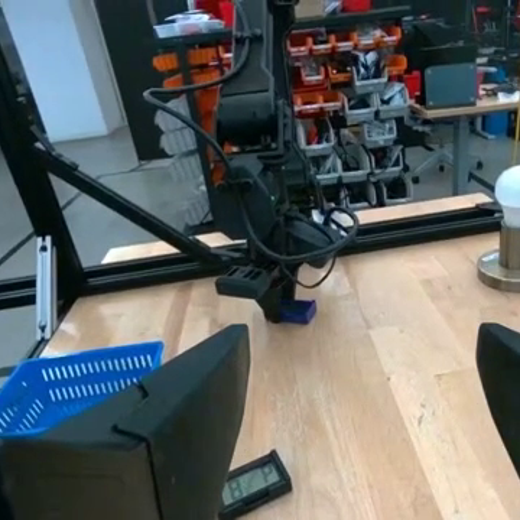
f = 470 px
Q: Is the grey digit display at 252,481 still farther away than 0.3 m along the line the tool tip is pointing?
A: No
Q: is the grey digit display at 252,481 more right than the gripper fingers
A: No
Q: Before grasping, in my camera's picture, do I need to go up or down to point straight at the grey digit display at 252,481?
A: Aiming the end effector at the grey digit display at 252,481 requires, in the camera image, a move down.
